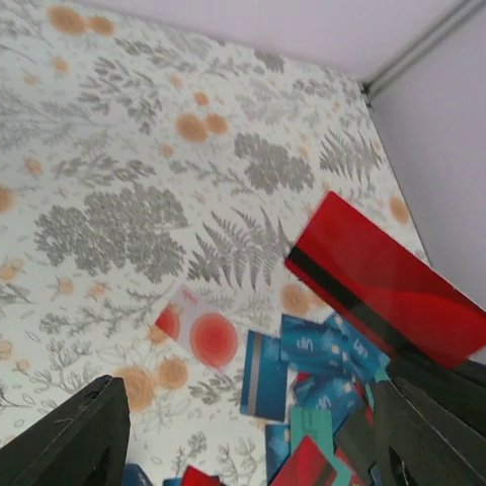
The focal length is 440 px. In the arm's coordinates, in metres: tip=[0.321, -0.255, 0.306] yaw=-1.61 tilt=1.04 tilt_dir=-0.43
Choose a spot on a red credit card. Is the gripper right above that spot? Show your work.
Red credit card: at (405, 308)
Spot straight below the gripper: (32, 449)
Offset right in the picture ≈ 0.093 m
Offset up in the picture ≈ 0.047 m
Picture right, in the arm's axes = (cos(yaw), sin(yaw)) = (cos(-1.61), sin(-1.61)) = (-0.039, -0.999)
Picture up, in the arm's axes = (-sin(yaw), cos(yaw)) = (0.999, -0.039)
Move = offset right * picture right + offset up * picture up = 0.093 * (-0.039, -0.999) + 0.047 * (0.999, -0.039) = (0.043, -0.095) m
Goal = tip + move = (0.321, -0.255) + (0.043, -0.095) = (0.364, -0.350) m
Length of the move = sqrt(0.043^2 + (-0.095)^2) = 0.104 m
Lined up (within 0.02 m)? 0.104 >= 0.02, so no
